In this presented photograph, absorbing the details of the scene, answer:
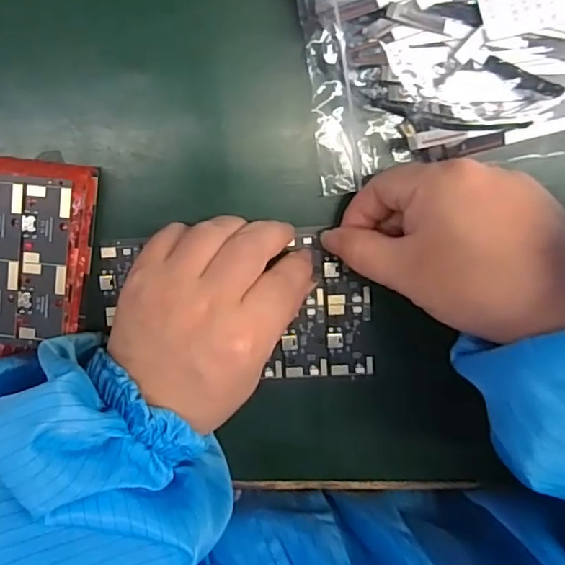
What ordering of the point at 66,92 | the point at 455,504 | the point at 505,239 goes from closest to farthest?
the point at 505,239, the point at 66,92, the point at 455,504

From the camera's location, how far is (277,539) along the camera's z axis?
10.19 inches

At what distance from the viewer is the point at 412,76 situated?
0.255m

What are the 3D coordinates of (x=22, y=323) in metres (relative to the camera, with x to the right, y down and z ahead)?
(-0.122, 0.020, 0.238)

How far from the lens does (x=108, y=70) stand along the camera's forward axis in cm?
25.2

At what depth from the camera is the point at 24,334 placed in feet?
0.789

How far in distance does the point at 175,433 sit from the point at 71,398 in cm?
4.9

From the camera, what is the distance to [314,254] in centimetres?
28.4

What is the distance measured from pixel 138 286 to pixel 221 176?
0.244 ft

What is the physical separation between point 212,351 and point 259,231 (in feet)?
0.188

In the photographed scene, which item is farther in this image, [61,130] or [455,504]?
[455,504]

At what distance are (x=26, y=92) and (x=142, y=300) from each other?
12.4 centimetres

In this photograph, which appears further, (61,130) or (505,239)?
(61,130)

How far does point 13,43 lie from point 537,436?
275 mm

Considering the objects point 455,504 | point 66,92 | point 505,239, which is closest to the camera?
point 505,239

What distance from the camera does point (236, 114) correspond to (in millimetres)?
267

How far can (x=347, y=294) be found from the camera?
0.958 feet

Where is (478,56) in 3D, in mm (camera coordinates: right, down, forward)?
(84, -104, 268)

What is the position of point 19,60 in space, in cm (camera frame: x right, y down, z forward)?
(-13.2, -11.3, 24.4)

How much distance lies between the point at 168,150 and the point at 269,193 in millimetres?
55

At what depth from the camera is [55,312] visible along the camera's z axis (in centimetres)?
24.1

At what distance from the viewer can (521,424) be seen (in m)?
0.215
